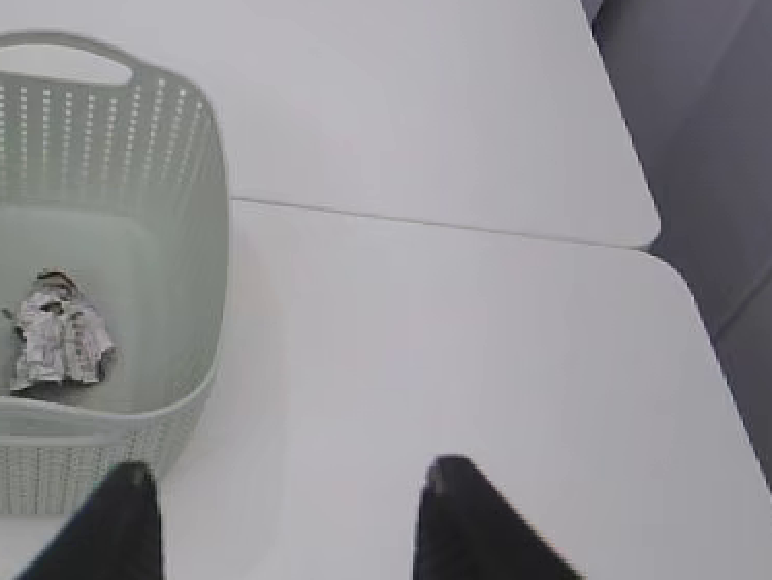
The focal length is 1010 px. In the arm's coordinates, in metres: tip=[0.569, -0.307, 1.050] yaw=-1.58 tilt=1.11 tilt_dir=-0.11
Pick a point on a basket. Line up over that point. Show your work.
Basket: pixel (3, 438)
Where the gripper would land: below the image
Error right in the image ≈ -0.054 m
Error up in the image ≈ 0.126 m
Image right, in the arm's axes = (cos(yaw), sin(yaw)) = (cos(-1.58), sin(-1.58)) = (-0.009, -1.000)
Image up, in the arm's axes = (-sin(yaw), cos(yaw)) = (1.000, -0.009)
Move = error right × image right + error up × image up = -0.054 × (-0.009, -1.000) + 0.126 × (1.000, -0.009) = (0.126, 0.053) m
Target = tip + move = (0.569, -0.307) + (0.126, 0.053) = (0.695, -0.254) m
Distance to move = √(0.126² + 0.053²) = 0.137 m
Lined up to begin with (within 0.02 m)? 0.137 ≥ 0.02, so no
